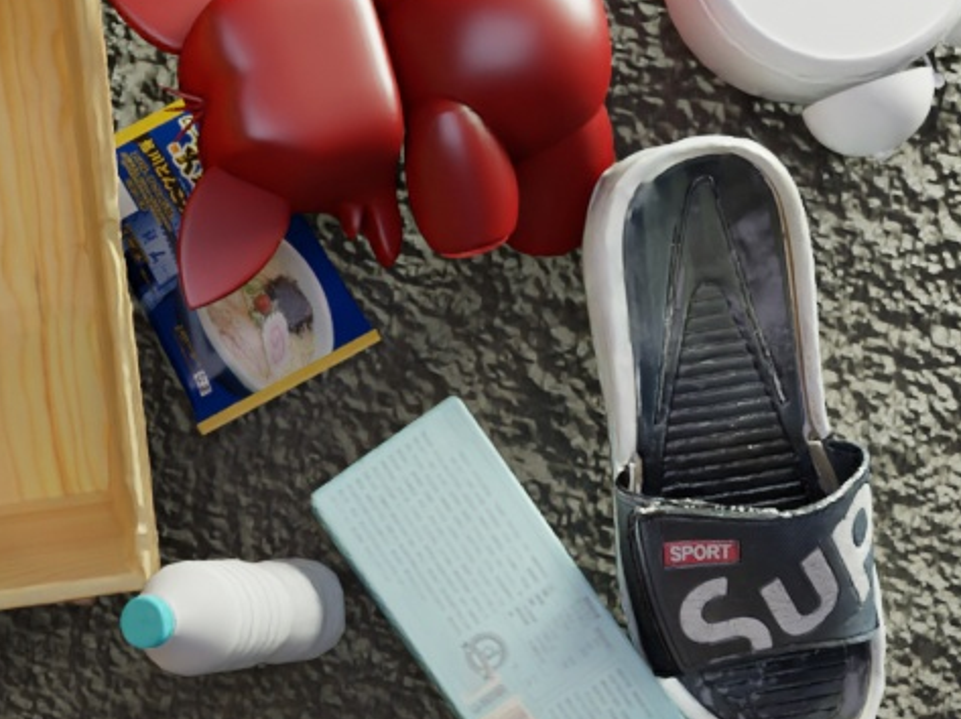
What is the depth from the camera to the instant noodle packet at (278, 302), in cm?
80.4
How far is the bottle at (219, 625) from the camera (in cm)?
74.3
